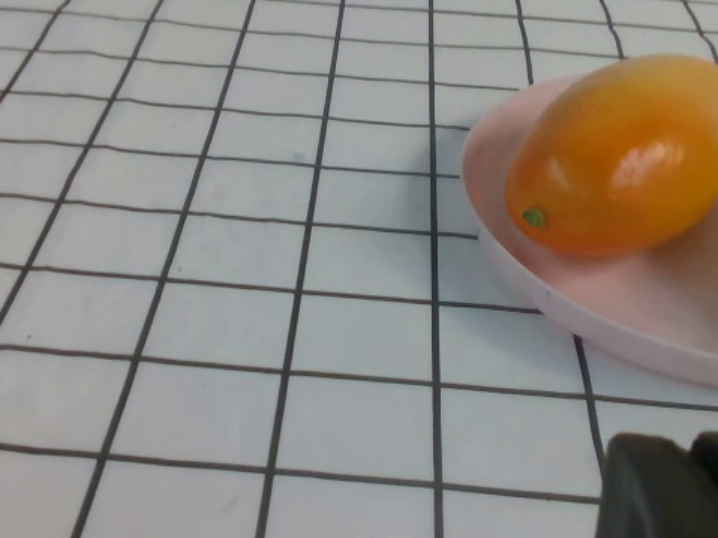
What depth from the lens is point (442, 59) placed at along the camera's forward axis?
0.455 m

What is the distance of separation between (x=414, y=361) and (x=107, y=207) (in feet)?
0.460

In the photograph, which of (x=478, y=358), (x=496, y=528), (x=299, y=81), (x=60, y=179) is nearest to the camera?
(x=496, y=528)

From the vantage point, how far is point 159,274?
32.3 centimetres

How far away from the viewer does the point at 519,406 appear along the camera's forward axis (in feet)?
0.927

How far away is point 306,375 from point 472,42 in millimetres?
246

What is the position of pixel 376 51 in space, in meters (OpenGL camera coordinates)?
(0.009, 0.108, -0.459)

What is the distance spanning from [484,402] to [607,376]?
4.3cm

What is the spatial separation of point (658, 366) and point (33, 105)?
0.287 meters

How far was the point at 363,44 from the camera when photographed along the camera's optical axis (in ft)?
1.526

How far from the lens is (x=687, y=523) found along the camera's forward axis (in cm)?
8.7

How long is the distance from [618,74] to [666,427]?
12.6cm

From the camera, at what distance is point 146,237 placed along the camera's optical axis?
1.113 feet

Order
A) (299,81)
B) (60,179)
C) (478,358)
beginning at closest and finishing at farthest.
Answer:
(478,358) < (60,179) < (299,81)

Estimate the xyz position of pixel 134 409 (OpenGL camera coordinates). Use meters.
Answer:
(-0.069, -0.043, -0.275)

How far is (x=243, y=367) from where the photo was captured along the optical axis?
0.290m

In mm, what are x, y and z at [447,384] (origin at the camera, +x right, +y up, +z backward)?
(28, -37, -288)

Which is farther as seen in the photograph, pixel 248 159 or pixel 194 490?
pixel 248 159

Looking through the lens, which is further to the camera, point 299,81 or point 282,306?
point 299,81

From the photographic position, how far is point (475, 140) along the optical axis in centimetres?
36.9

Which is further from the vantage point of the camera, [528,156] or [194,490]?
[528,156]

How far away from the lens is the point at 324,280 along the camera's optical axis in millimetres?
325

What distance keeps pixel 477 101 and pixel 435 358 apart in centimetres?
16.9
